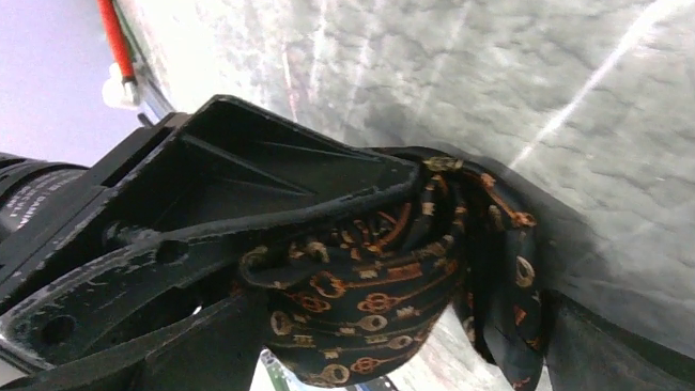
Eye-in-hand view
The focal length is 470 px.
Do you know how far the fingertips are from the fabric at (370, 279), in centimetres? 1.6 cm
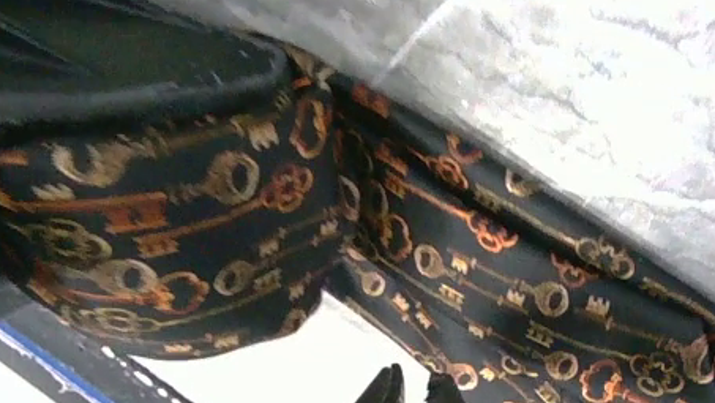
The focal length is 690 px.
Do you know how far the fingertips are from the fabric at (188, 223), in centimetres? 5.8 cm
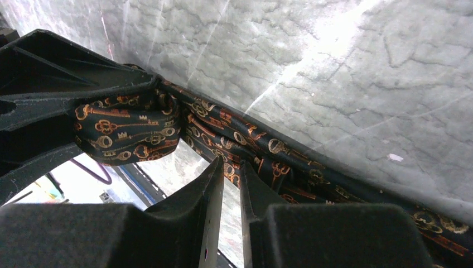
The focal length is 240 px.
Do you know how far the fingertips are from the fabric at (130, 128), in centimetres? 6.5 cm
